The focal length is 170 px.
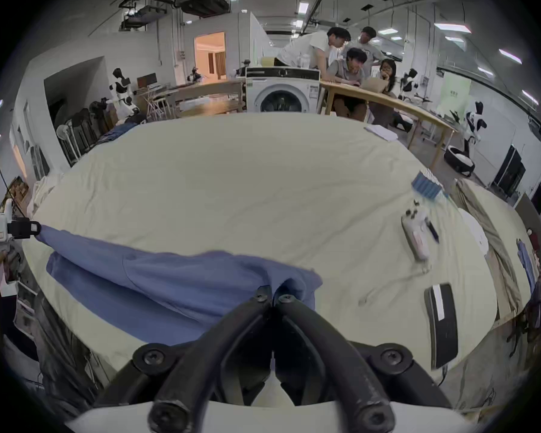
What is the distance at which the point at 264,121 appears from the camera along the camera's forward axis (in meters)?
0.72

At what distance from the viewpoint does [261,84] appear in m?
1.08

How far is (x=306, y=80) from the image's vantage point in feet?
3.38

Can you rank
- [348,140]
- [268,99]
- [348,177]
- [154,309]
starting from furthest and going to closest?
[268,99] > [348,140] > [348,177] > [154,309]

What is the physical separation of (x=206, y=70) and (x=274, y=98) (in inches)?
221.88

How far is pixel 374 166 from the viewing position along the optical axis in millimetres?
472

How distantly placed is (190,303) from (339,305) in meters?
0.20

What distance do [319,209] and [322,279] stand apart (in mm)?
148

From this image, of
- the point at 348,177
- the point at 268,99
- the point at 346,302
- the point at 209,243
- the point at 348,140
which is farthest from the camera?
the point at 268,99

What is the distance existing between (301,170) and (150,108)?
4.93m

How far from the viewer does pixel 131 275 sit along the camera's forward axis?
17.9cm

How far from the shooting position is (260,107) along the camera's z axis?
1245mm

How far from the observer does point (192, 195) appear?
364 millimetres

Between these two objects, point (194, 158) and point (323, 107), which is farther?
point (323, 107)

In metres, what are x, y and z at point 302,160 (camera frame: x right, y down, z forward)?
(0.092, -0.160, 0.467)

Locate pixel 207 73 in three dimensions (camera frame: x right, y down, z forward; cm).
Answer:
(-223.3, -501.5, 436.9)

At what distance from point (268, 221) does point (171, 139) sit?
61.5cm

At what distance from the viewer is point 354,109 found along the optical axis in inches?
65.47

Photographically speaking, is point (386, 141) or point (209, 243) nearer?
point (209, 243)

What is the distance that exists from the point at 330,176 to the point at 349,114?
193.0 centimetres

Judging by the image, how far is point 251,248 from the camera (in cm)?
28.0

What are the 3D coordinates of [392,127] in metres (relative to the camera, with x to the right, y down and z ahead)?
(2.782, -2.010, 2.886)

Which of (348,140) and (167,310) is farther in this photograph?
(348,140)
